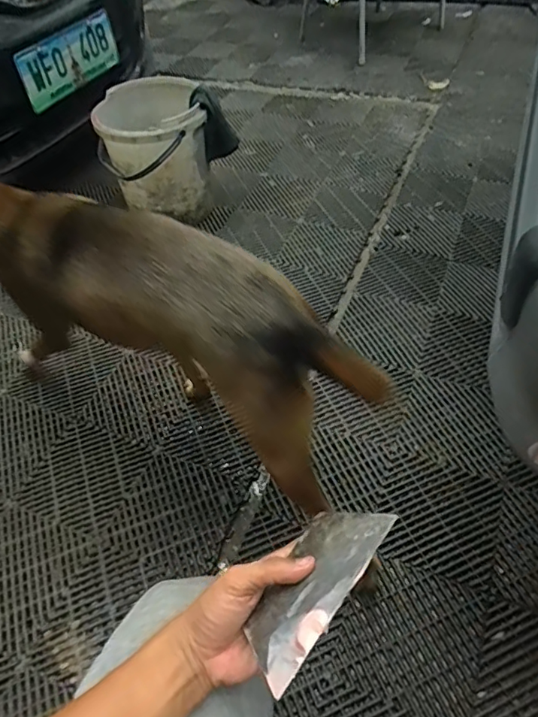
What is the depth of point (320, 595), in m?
0.401
